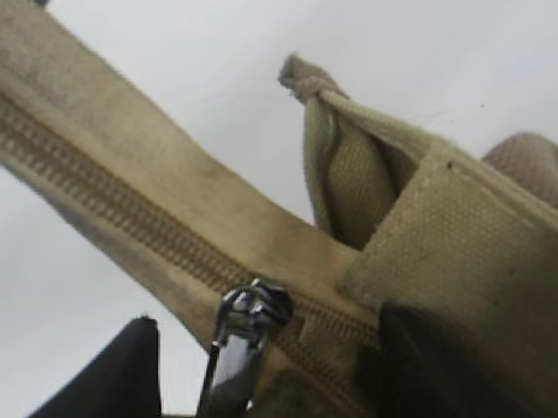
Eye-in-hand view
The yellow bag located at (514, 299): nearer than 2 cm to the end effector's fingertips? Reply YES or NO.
NO.
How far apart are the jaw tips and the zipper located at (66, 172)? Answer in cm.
5.4
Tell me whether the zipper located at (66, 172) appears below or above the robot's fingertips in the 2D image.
Above.
